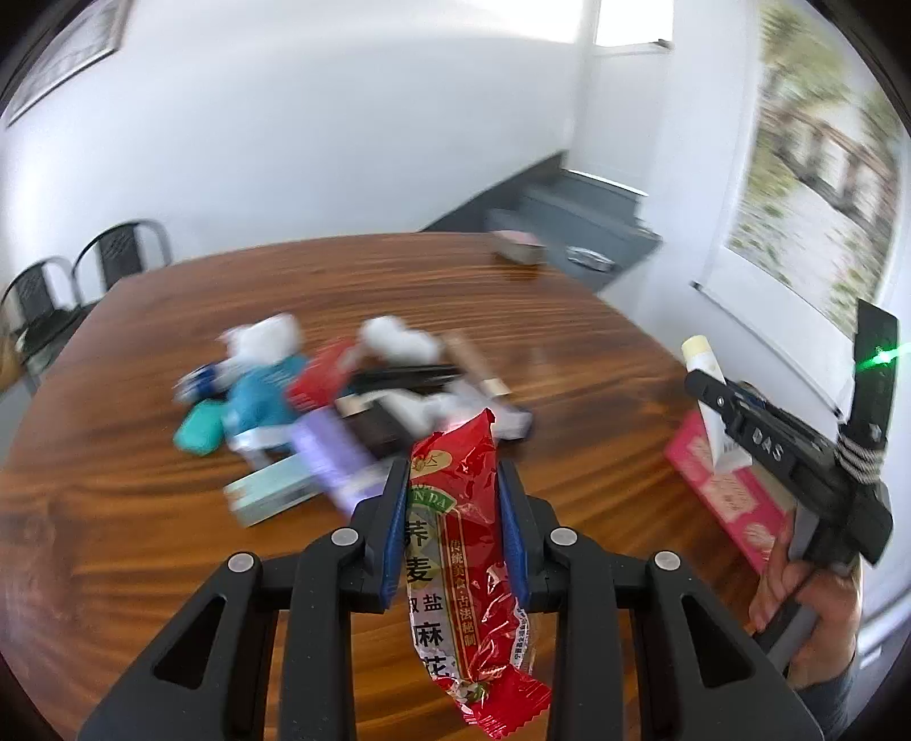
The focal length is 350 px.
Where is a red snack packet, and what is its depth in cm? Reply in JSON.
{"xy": [317, 387], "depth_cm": 24.7}
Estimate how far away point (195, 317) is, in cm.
40.0
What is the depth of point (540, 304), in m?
0.53
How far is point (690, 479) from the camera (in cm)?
27.4
